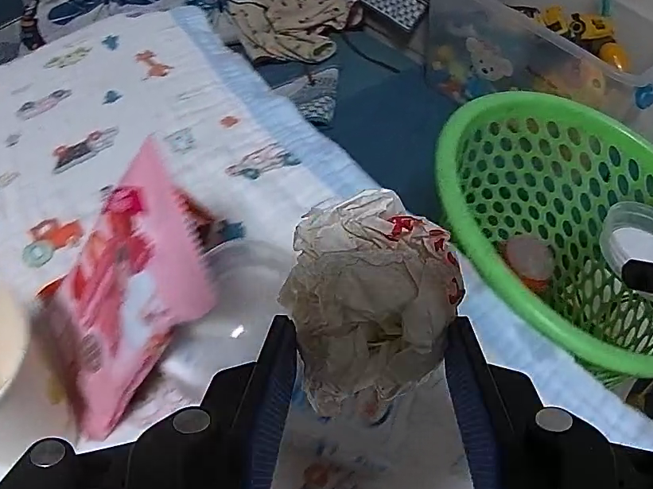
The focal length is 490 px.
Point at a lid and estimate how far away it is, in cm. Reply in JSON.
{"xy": [646, 242], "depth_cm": 31.8}
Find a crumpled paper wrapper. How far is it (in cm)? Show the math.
Pixel: (372, 293)
Edges: (296, 327), (461, 278)
Size in the image = √((461 − 296)² + (327 − 278)²) = 172 px
Actual size ≈ 4.3 cm
Depth = focal length × actual size ÷ size in the image = 490 × 4.3 ÷ 172 = 12.2 cm
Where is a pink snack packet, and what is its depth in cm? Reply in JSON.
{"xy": [133, 287], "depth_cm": 15.7}
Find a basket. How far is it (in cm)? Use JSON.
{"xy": [495, 119], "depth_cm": 39.8}
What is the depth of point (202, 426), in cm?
7.2
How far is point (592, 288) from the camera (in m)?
0.482
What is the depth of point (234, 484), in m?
0.063
